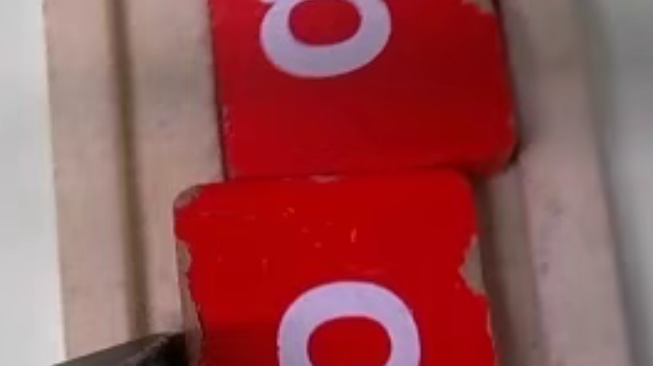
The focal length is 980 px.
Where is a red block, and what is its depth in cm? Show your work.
Position in the image: (357, 28)
Endpoints: (217, 61), (500, 34)
Span in pixels = sqrt((500 - 217)^2 + (61 - 34)^2) = 284 px
True span: about 3.2 cm
Distance = focal length * true span / span in pixels = 980 * 3.2 / 284 = 11.0 cm
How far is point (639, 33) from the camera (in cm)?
12.2
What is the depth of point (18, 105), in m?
0.117
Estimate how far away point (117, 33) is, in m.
0.116
